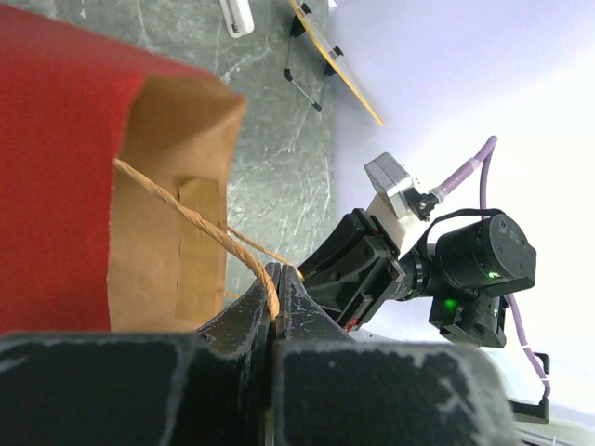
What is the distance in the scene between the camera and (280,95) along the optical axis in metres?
0.728

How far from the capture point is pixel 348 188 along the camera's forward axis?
3.172ft

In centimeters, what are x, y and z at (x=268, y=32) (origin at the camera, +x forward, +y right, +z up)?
(69.2, -5.4, 37.1)

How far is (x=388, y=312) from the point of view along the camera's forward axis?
95.6cm

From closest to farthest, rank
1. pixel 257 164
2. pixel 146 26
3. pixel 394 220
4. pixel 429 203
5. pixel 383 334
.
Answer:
1. pixel 429 203
2. pixel 394 220
3. pixel 146 26
4. pixel 257 164
5. pixel 383 334

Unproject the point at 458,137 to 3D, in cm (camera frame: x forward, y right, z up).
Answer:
(80.1, 35.9, 19.6)

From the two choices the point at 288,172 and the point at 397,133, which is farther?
the point at 397,133

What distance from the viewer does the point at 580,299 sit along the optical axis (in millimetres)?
713

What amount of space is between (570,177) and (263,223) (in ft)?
1.971

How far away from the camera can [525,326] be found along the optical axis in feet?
2.535

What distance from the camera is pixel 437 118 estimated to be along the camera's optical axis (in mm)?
820

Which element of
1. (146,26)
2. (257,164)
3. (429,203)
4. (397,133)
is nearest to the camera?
(429,203)

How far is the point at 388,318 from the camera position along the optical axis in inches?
37.77

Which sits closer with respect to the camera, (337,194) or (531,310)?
(531,310)

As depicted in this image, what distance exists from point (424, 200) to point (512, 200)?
0.601 meters

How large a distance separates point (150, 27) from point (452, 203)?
26.82 inches

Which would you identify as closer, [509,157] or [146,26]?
[146,26]

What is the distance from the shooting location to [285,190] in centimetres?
75.6

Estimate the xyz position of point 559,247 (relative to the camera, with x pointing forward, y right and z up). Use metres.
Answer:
(0.722, 0.527, -0.044)

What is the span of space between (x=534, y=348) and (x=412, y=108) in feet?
1.949

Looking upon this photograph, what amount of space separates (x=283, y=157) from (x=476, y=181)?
16.74 inches

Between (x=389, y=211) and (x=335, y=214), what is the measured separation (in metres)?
0.624

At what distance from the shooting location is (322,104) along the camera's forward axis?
866 mm
